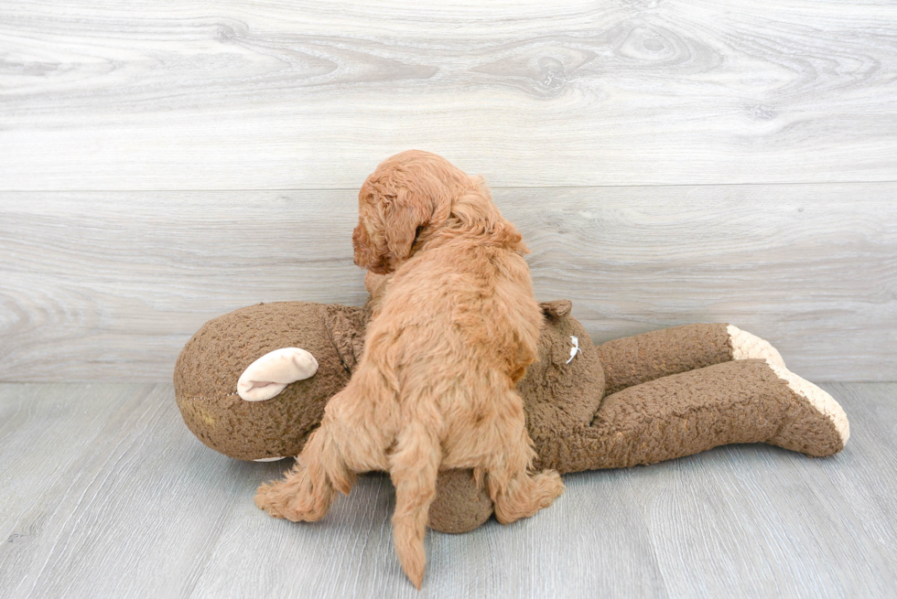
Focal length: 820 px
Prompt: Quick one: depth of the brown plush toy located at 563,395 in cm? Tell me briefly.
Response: Roughly 77.3 cm.

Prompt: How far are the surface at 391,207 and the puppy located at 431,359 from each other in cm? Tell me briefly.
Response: ~13.8 cm

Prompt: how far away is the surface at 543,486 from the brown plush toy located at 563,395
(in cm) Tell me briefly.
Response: It's about 8.8 cm.

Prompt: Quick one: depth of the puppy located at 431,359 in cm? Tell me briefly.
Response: 63.4 cm, roughly.

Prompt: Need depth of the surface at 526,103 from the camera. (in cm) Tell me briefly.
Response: It's 82.8 cm away.

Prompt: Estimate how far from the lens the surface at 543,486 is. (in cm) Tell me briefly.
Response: Roughly 74.1 cm from the viewpoint.

